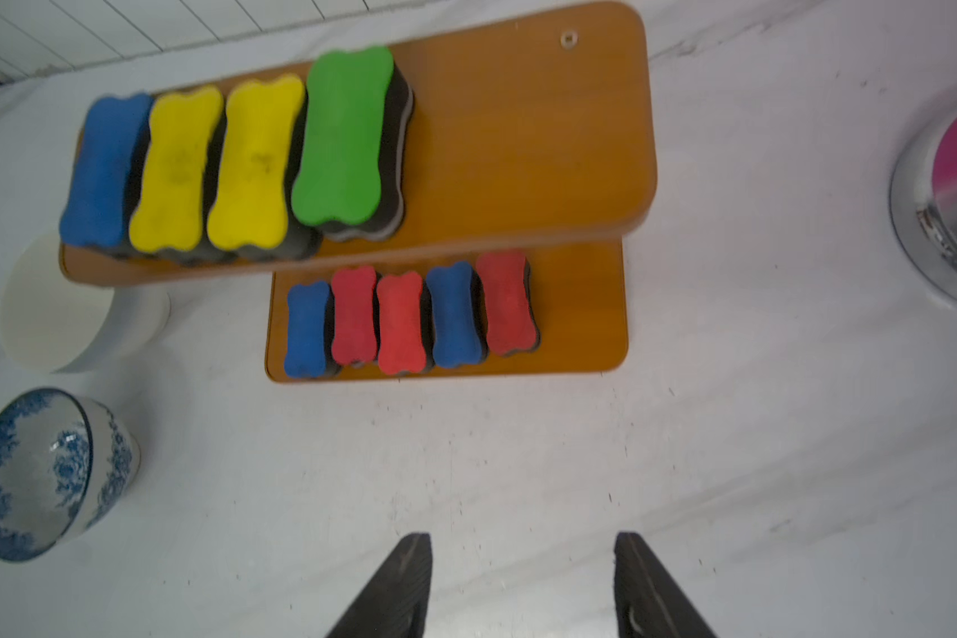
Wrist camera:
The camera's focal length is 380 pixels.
Can you tell me the distance from the gripper's fingers to the yellow eraser seen at column 184, row 118? Use cm.
Roughly 22.4 cm.
For the plain white bowl seen at column 113, row 322, what's the left/right correction for the gripper? Use cm.
Something like 32.3 cm to the left.
Figure out if the end effector must move up or down in its own image frame to point at the green eraser seen at column 345, row 193.
Should be up.
you're the gripper. is the blue eraser seen at column 451, row 282 less than 40 cm from your fingertips? (Y/N)
Y
